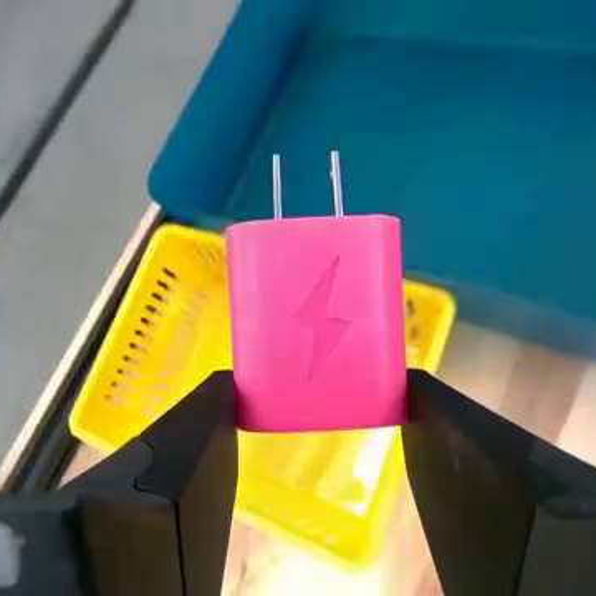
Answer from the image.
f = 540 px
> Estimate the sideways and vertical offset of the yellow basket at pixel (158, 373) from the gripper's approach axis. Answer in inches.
Left by 2.9 inches, down by 3.1 inches
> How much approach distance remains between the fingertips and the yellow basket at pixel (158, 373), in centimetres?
Roughly 16.0 centimetres
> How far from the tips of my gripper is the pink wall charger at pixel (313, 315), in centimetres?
Roughly 2.1 centimetres
